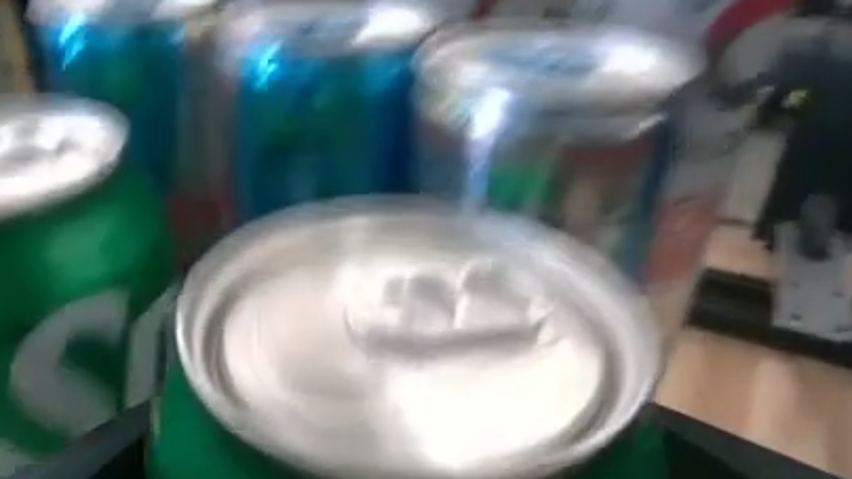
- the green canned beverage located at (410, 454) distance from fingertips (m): 0.046
